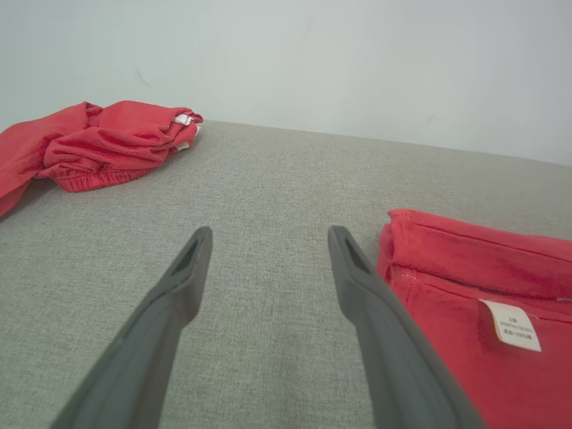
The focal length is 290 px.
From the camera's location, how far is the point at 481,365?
0.17 metres

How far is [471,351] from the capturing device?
171mm

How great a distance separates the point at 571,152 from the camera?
63.0 cm

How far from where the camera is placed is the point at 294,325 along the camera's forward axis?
18.0 cm

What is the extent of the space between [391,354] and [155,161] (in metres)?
0.28

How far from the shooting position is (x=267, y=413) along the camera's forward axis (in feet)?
0.47

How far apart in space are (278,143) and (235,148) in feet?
0.19

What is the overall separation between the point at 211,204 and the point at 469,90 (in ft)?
1.87

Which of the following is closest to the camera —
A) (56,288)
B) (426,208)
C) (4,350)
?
(4,350)

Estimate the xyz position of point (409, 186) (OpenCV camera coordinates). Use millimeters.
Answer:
(130, -29, 316)

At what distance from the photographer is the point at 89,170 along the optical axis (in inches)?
9.94

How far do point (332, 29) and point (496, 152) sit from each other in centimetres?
42.9

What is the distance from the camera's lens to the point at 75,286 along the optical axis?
7.18 inches

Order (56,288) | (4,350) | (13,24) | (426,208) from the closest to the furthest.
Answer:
(4,350) < (56,288) < (426,208) < (13,24)

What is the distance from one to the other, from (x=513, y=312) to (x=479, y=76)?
543 mm

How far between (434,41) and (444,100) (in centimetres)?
11.0

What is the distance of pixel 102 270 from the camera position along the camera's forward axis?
194 mm

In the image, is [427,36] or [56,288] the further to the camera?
[427,36]

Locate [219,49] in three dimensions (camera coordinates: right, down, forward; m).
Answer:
(-0.126, -0.310, 0.545)

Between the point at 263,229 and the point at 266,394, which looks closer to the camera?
the point at 266,394

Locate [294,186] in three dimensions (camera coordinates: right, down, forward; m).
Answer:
(0.007, -0.028, 0.294)

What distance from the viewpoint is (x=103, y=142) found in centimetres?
24.4

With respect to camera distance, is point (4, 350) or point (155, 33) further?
point (155, 33)
